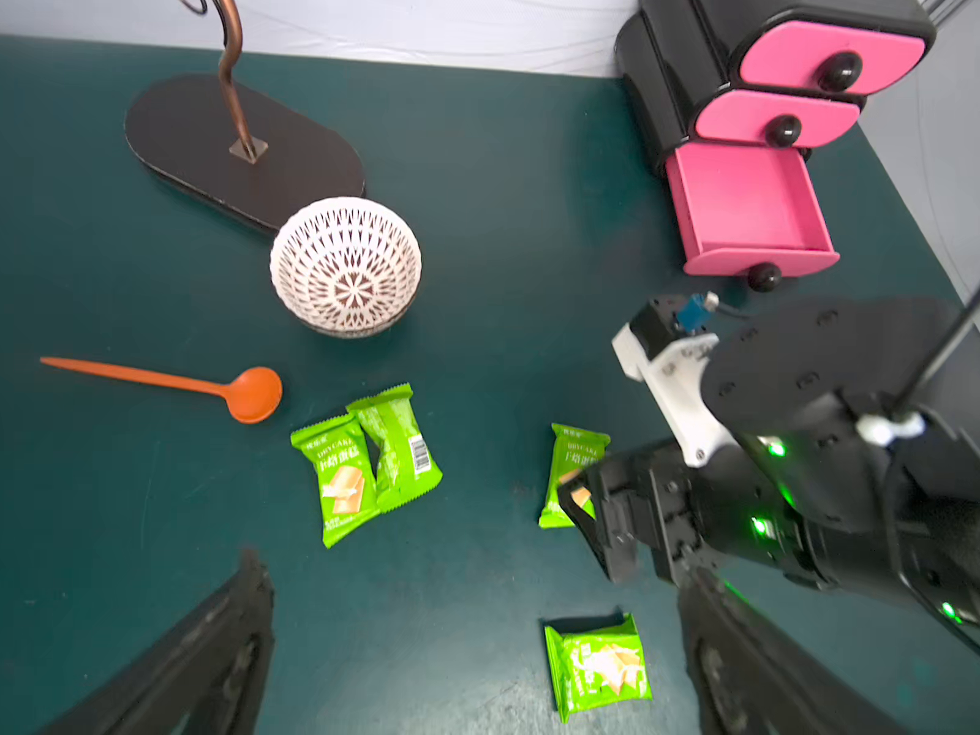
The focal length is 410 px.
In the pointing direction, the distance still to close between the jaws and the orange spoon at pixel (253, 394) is 21 centimetres.
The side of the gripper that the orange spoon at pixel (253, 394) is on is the left.
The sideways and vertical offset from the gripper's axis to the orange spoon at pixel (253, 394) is 17 centimetres to the left and 8 centimetres down.
